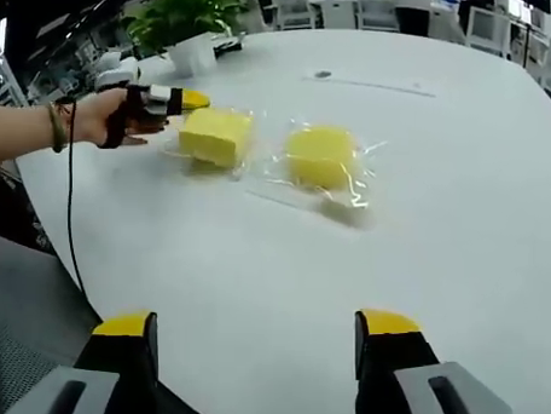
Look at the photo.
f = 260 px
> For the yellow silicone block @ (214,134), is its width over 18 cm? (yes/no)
no
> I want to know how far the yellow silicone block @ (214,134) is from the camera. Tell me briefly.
It's roughly 33.5 cm from the lens.
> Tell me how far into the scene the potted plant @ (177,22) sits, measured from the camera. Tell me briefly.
The depth is 57.4 cm.
